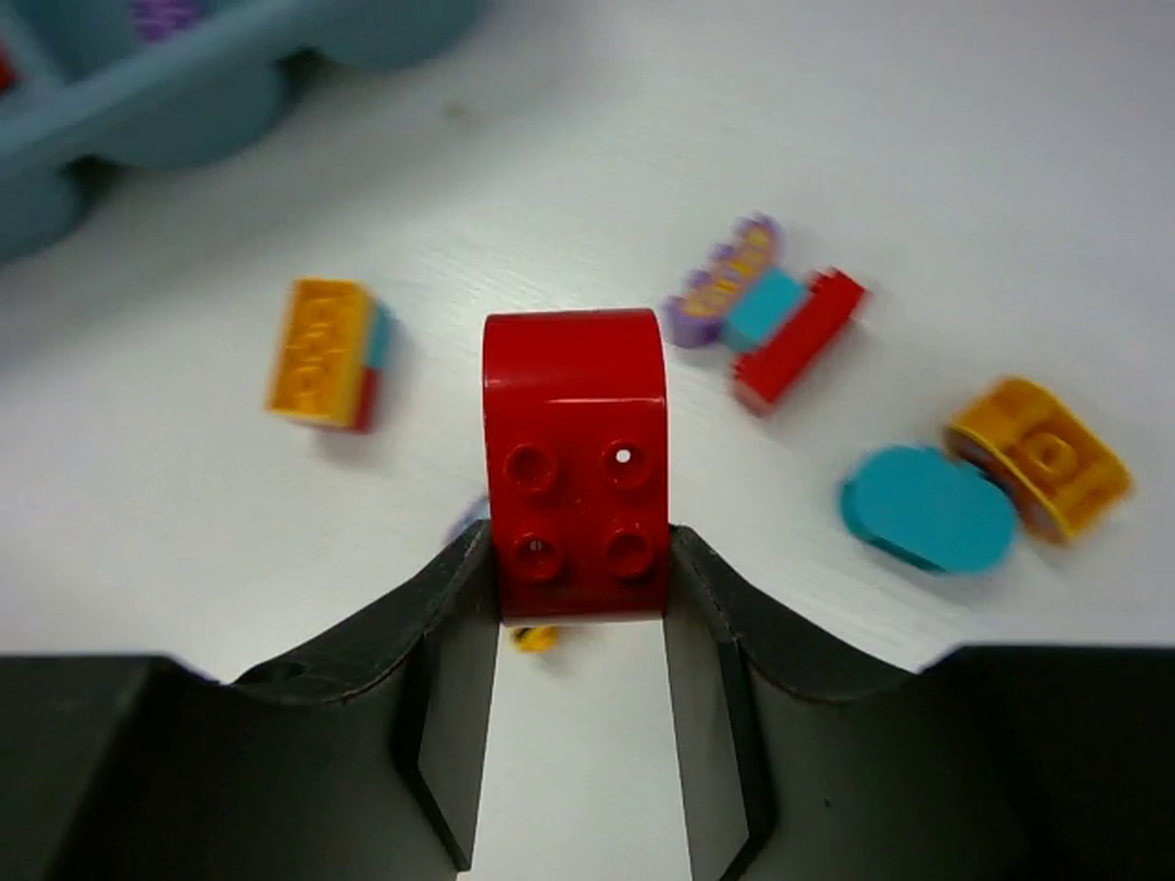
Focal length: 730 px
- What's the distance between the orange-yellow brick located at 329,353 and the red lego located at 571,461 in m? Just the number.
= 0.226
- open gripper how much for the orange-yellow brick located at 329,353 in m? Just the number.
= 0.035
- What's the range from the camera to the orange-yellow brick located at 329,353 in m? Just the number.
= 0.317
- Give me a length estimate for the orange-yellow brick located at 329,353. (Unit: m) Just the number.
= 0.063
